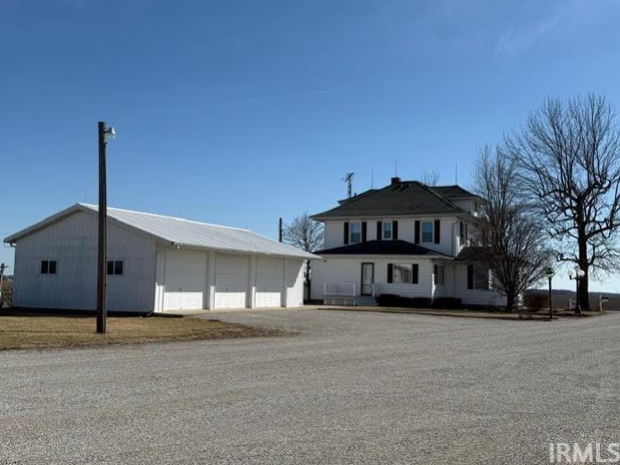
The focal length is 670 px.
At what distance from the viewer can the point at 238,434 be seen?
6.87m

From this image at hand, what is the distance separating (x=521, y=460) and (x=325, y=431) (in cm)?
199

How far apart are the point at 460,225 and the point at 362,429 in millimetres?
38721

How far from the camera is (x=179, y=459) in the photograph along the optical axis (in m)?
5.92

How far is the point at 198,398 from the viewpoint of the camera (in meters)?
8.90

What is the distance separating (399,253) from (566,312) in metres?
10.6

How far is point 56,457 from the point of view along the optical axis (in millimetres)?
5907

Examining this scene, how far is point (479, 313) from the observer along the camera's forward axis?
36.2 m

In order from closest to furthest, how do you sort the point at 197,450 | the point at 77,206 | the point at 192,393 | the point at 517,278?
the point at 197,450 < the point at 192,393 < the point at 77,206 < the point at 517,278

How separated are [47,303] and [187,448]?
2459cm

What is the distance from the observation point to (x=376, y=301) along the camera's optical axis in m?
42.4

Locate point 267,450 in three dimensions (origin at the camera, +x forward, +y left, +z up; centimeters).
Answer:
(626, 40, -204)

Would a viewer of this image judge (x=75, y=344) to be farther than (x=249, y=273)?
No

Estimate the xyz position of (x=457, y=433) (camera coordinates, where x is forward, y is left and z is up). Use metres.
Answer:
(7.08, -1.56, -2.12)

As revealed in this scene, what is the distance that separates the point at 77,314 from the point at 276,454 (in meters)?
21.5

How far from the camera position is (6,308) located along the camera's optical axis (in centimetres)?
2871

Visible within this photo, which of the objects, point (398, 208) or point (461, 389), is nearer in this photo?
point (461, 389)

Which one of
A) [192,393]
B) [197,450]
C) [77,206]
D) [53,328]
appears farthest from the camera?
[77,206]

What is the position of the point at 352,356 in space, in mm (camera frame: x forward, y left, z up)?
(14290, -914, -2647)

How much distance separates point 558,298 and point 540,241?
33133 mm

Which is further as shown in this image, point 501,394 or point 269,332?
point 269,332

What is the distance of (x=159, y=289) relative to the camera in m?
26.5

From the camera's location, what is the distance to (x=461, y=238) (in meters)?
44.8
